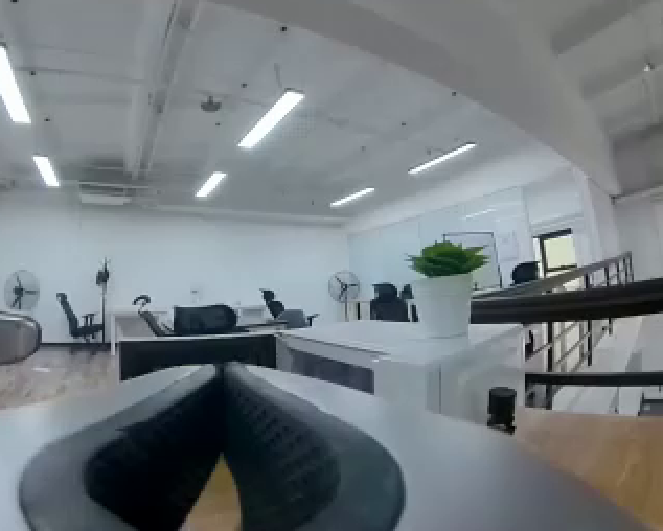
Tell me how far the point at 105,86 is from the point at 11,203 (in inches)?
147.71

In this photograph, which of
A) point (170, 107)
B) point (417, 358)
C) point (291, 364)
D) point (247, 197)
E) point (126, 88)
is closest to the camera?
point (417, 358)

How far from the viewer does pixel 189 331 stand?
1502mm

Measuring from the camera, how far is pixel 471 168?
615.5cm

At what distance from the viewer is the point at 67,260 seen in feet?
14.896

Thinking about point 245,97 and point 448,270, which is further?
point 245,97

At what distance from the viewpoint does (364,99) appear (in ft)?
14.571

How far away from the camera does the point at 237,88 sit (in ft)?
11.852

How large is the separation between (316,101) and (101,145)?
3.516m

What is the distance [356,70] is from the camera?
3.718 meters

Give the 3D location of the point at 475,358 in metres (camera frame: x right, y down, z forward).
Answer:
(0.215, 0.138, 0.484)

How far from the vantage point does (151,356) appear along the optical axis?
618 millimetres

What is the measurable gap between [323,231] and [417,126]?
10.212 ft

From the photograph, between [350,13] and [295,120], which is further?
[295,120]

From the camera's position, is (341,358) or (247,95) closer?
(341,358)

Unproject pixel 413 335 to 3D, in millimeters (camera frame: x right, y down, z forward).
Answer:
(157, 133, 636)

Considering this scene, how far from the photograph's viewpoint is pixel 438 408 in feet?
1.413

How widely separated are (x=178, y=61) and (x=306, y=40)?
1462 mm

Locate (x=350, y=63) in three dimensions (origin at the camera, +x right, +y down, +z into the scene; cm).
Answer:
(37.3, -247.1, 357.6)

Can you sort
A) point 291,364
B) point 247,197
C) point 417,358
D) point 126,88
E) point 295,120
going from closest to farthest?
point 417,358 → point 291,364 → point 126,88 → point 295,120 → point 247,197

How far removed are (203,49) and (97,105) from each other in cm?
169.2

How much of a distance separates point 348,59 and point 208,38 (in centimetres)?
174.1

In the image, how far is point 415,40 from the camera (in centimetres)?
139.7
